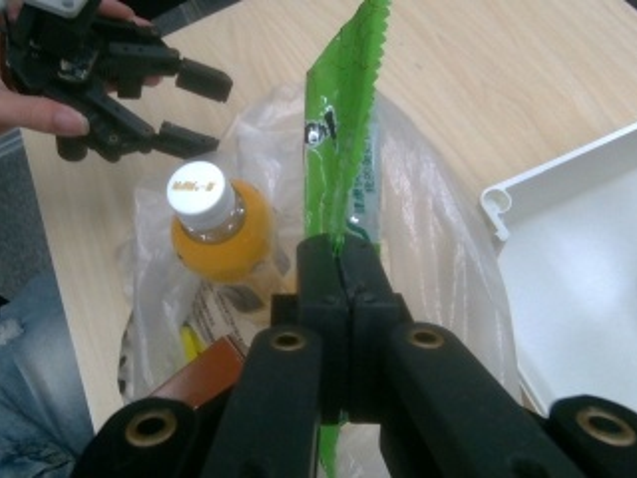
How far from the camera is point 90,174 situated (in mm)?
412

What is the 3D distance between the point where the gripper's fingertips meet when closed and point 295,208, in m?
0.18

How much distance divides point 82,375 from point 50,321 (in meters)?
0.11

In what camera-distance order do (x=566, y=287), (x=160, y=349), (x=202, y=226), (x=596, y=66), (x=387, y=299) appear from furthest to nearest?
1. (x=596, y=66)
2. (x=566, y=287)
3. (x=160, y=349)
4. (x=202, y=226)
5. (x=387, y=299)

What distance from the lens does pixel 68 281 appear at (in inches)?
14.62

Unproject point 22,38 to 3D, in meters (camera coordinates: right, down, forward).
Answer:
(-0.170, -0.115, 0.237)

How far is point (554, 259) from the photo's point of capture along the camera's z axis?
13.41 inches

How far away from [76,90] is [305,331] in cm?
26.4

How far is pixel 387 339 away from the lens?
74 mm

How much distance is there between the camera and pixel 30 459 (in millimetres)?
353

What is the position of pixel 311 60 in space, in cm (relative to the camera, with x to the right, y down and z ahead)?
(-0.8, -18.2, 44.2)

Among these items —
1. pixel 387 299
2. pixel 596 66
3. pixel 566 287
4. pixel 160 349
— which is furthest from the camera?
pixel 596 66

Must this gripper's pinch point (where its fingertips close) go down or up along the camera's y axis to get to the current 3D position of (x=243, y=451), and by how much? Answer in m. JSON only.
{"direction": "down", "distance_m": 0.018}

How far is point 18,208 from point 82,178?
0.93m

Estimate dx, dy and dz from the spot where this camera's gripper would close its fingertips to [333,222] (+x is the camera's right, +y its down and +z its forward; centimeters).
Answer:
(0.2, -1.1, 0.2)

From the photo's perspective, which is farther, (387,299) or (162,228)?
(162,228)

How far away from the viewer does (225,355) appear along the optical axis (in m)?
0.14

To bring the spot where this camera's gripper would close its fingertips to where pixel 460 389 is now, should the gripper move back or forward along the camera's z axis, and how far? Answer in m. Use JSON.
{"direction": "back", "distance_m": 0.052}

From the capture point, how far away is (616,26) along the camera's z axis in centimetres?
42.3

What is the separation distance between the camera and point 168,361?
265mm

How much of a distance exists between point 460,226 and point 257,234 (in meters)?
0.10

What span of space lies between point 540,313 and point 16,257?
1215 millimetres

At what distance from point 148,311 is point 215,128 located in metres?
0.22

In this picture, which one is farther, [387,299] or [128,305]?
[128,305]

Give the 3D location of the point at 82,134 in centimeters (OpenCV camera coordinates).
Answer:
(-14.3, -6.3, 25.3)

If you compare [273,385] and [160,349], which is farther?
[160,349]

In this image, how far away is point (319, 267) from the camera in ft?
0.31
